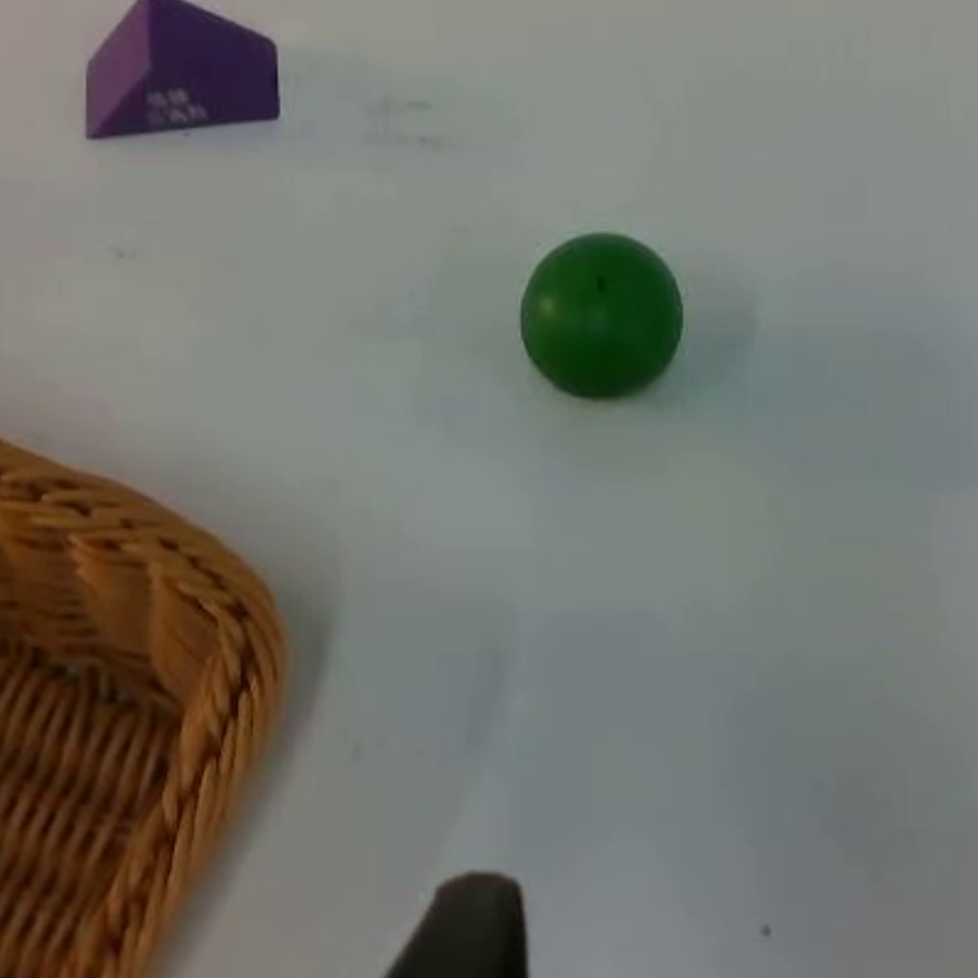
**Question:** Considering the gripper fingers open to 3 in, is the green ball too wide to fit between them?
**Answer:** no

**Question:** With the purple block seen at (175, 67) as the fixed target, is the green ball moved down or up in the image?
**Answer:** up

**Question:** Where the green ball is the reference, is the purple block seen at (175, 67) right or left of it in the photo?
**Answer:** left

